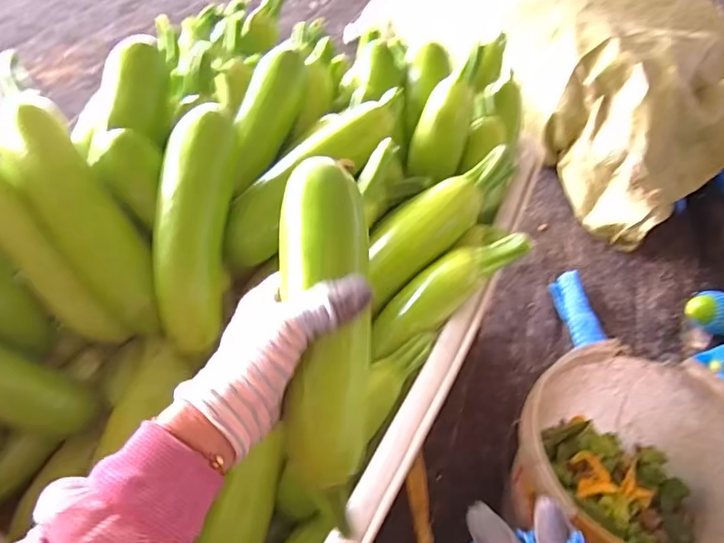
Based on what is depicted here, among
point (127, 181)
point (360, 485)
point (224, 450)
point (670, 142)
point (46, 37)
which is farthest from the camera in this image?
point (46, 37)

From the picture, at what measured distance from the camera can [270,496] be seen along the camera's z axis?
0.505m

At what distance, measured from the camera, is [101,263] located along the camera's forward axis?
1.631ft

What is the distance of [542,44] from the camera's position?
1.127m

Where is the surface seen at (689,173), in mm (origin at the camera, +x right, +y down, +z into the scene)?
(678, -202, 1069)

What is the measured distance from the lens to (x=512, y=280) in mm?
1023

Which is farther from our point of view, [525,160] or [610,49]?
[610,49]

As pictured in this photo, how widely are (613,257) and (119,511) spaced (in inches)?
40.29

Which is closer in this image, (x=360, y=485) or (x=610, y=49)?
(x=360, y=485)

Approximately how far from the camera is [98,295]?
0.501 metres

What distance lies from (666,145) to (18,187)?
3.345ft

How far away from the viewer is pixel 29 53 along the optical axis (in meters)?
1.633

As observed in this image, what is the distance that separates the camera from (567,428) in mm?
697

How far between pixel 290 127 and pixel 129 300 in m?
0.240

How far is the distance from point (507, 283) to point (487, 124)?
47.3 centimetres

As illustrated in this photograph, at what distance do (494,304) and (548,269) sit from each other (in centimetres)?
13.7

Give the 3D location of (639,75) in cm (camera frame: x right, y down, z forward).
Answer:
(52.7, -37.2, 99.1)

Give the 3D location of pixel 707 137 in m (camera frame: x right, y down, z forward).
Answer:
(0.707, -0.274, 1.056)

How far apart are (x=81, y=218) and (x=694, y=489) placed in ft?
2.469

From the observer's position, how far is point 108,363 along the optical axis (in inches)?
22.10

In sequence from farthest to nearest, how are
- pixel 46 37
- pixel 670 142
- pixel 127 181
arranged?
pixel 46 37, pixel 670 142, pixel 127 181

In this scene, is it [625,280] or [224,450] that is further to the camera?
[625,280]

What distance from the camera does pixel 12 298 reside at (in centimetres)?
50.8
